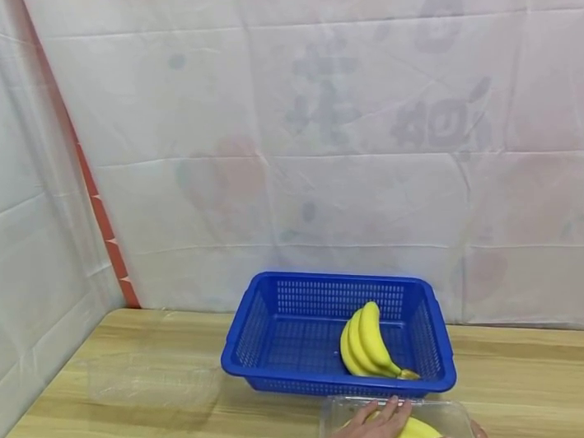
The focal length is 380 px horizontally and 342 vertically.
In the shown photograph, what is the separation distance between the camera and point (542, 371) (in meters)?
0.616

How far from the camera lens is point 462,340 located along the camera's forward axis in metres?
0.732

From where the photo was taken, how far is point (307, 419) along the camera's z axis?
0.572 m

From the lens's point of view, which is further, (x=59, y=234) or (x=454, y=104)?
(x=59, y=234)

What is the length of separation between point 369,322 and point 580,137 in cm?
44.4

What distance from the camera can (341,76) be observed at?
1.782 feet

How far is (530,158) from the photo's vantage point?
0.574m

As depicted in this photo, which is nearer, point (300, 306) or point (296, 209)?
point (296, 209)

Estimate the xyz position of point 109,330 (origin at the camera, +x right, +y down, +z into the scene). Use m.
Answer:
(-0.369, 0.252, 0.767)

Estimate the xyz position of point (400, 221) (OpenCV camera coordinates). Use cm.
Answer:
(19.0, 0.5, 66.7)

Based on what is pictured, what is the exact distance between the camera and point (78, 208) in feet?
2.319

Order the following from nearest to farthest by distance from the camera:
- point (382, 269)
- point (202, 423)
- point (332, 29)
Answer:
point (332, 29)
point (202, 423)
point (382, 269)

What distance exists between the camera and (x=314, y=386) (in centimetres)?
54.8

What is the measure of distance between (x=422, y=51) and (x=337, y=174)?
0.226m

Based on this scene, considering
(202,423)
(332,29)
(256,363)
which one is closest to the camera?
(332,29)

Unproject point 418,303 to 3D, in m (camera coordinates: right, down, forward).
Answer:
(0.239, 0.179, 0.708)

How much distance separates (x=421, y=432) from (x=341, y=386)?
0.120 metres

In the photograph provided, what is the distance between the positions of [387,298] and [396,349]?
109 mm

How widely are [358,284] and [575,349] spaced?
403 millimetres

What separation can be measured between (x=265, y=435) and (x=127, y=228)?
1.546 ft

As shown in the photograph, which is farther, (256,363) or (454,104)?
(256,363)

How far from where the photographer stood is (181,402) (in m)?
0.610

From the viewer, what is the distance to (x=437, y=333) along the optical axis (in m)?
0.600
